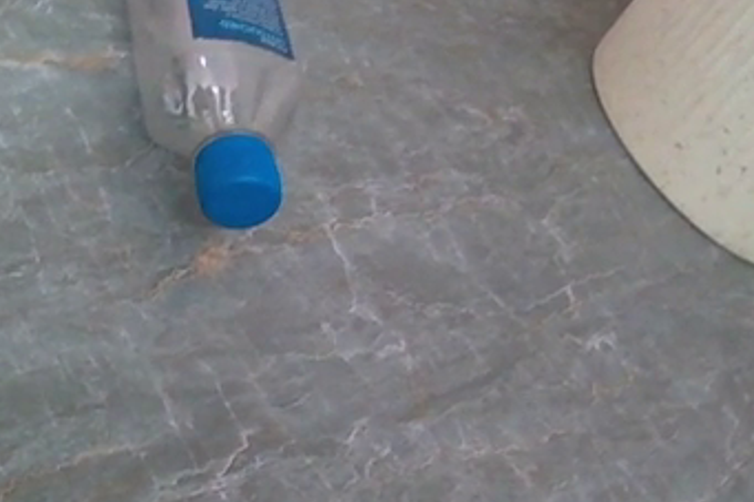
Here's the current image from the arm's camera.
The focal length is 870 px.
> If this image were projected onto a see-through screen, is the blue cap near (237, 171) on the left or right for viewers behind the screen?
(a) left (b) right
b
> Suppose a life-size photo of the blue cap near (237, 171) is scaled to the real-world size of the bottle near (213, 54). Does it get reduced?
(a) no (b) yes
a
